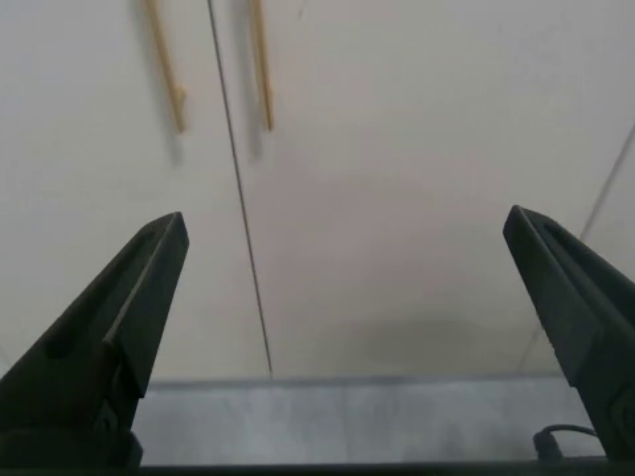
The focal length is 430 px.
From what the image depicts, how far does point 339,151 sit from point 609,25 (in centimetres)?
25.2

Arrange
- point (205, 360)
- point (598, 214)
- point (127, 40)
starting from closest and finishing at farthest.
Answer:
point (127, 40), point (598, 214), point (205, 360)

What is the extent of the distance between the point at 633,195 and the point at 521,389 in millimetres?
460

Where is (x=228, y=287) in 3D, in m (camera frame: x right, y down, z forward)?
(-0.115, 0.064, 0.554)

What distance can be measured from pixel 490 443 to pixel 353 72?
2.175ft

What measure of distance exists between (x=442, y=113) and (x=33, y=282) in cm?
51.0

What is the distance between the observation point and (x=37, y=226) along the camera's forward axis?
0.470m

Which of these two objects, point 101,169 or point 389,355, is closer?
point 101,169

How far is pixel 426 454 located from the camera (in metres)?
0.720

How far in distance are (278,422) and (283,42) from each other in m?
0.644

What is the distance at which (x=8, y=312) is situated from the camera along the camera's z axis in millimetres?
560

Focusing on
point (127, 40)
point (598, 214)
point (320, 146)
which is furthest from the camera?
point (598, 214)

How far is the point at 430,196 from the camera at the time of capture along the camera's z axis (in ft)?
1.547

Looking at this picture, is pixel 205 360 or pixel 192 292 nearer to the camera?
pixel 192 292

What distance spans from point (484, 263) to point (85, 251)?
482 mm

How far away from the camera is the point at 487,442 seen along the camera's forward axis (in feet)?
2.400

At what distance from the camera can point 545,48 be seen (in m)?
0.373

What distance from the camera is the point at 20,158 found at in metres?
0.414

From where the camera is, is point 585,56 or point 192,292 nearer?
point 585,56

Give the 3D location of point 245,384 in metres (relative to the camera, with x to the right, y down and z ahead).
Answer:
(-0.138, 0.279, 0.819)

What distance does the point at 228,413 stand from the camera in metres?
0.785

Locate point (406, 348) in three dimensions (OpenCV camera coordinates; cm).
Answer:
(13.7, 17.0, 66.2)

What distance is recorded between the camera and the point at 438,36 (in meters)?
0.361
